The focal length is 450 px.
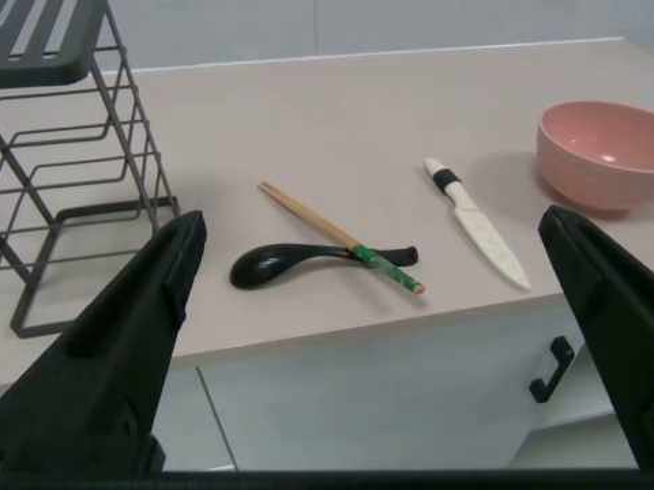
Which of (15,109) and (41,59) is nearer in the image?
(41,59)

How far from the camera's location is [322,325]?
345mm

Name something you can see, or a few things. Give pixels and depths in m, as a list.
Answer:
- spoon (286, 262): 0.372 m

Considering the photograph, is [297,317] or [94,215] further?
[94,215]

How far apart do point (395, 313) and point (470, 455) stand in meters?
0.41

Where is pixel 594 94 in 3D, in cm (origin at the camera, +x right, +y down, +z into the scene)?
(41.8, -23.5, 67.2)

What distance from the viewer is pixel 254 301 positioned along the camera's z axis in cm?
36.5

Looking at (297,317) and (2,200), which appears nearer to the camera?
(297,317)

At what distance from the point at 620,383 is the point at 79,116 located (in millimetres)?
699

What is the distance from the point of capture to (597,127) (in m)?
0.48

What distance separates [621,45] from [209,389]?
0.98 metres

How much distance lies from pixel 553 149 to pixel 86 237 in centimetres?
45.6

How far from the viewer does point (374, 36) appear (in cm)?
78.5

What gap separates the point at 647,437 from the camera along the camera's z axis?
0.264 ft

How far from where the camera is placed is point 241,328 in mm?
346

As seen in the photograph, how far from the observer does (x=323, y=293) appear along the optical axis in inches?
14.57

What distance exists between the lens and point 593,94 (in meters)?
0.67

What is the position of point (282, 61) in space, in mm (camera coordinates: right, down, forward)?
(-77, -320, 781)
